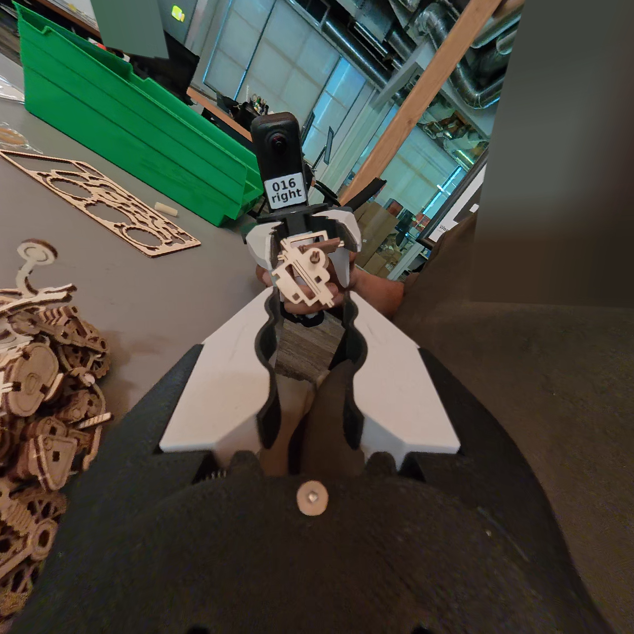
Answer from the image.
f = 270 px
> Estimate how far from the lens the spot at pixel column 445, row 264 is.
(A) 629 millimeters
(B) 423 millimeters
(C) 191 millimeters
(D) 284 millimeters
(D)
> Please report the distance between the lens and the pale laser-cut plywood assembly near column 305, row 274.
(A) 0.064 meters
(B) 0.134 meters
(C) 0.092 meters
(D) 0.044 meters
(B)
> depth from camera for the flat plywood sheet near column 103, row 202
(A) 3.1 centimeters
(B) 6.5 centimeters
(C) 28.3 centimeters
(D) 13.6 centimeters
(C)
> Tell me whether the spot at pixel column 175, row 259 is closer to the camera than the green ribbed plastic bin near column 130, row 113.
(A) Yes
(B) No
(A)
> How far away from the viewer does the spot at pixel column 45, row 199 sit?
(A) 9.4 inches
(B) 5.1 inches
(A)
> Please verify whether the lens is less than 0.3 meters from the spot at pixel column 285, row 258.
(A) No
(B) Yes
(B)
